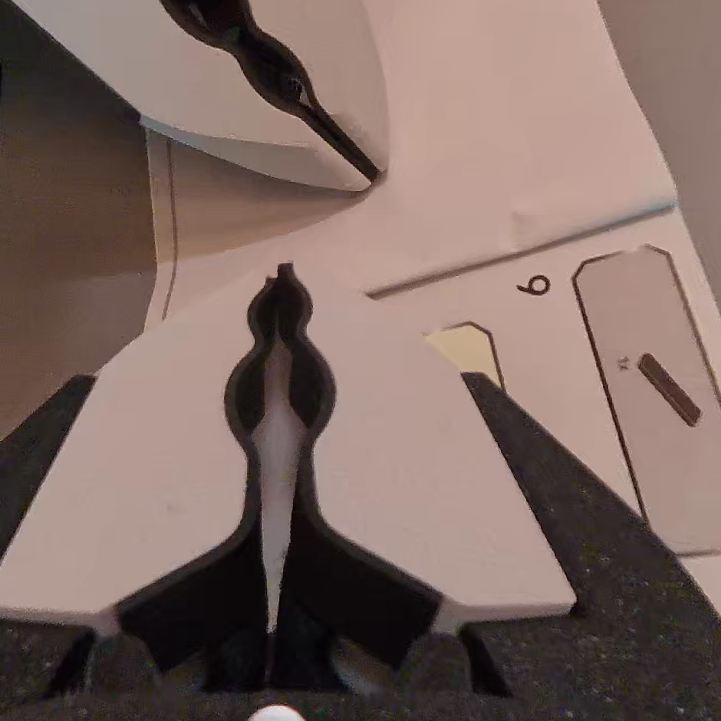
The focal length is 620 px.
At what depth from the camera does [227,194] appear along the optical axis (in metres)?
0.17

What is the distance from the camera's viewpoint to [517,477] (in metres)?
0.08

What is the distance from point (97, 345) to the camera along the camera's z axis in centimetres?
17.7

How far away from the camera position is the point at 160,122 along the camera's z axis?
0.13 metres

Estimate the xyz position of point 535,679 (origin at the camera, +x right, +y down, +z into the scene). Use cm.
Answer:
(1.6, 2.9, 6.2)

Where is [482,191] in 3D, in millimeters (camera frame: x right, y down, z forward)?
(26, -39, 142)

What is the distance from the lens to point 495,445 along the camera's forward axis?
86 millimetres

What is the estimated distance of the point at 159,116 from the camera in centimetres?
13.1

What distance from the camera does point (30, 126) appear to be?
210 millimetres

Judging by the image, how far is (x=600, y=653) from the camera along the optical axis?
0.07m

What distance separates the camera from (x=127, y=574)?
0.217 feet
